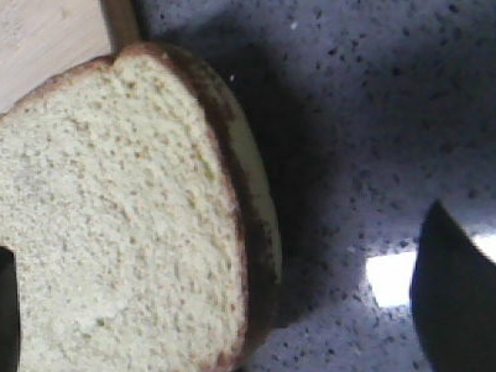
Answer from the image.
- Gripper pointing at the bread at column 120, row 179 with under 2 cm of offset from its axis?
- no
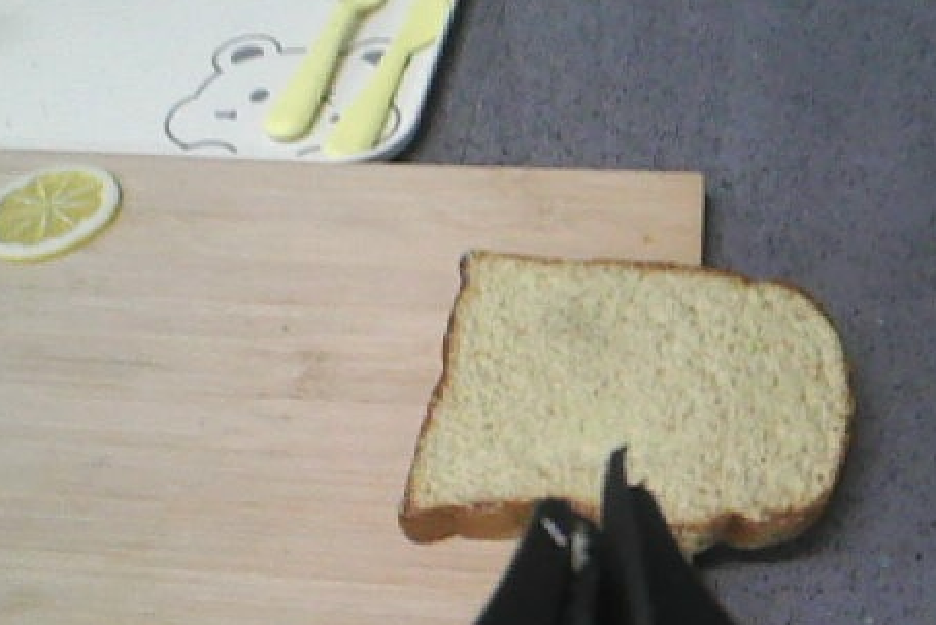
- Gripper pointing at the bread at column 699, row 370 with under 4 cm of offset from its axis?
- no
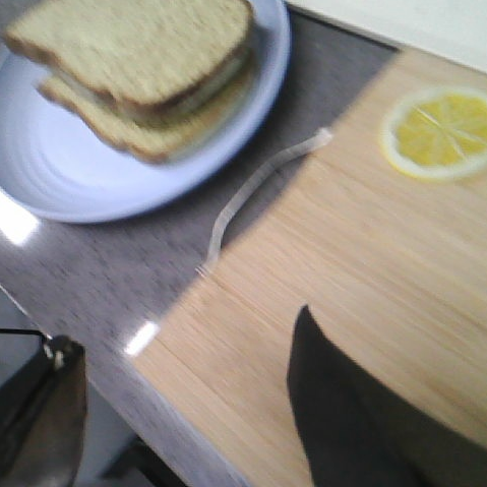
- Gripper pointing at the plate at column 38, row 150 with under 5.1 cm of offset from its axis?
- no
